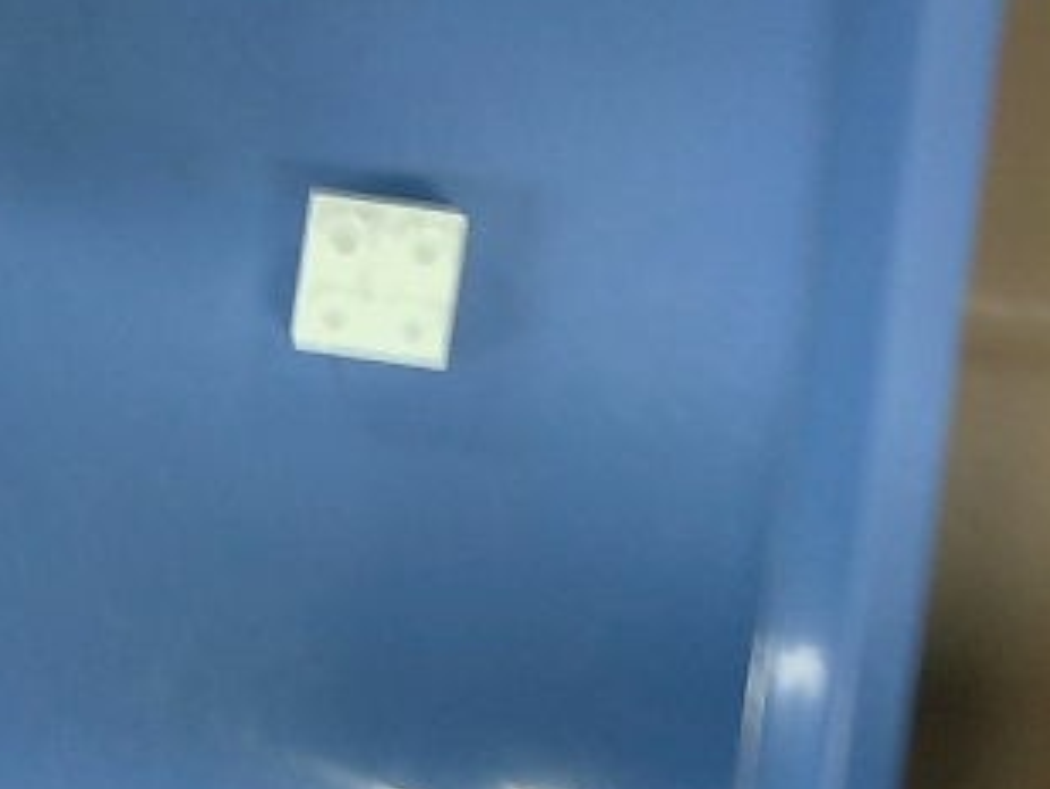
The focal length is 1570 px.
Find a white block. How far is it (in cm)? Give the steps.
Position in the image: (378, 260)
Endpoints: (367, 357), (390, 202)
Size in pixels = √((390 - 367)² + (357 - 202)²) = 157 px
Real size ≈ 3.5 cm
Distance = focal length · real size / size in pixels = 1570 · 3.5 / 157 = 35.0 cm
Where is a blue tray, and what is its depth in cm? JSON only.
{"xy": [100, 641], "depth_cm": 37.4}
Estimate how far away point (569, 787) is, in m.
0.381
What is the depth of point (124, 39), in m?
0.354
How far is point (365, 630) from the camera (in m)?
0.375
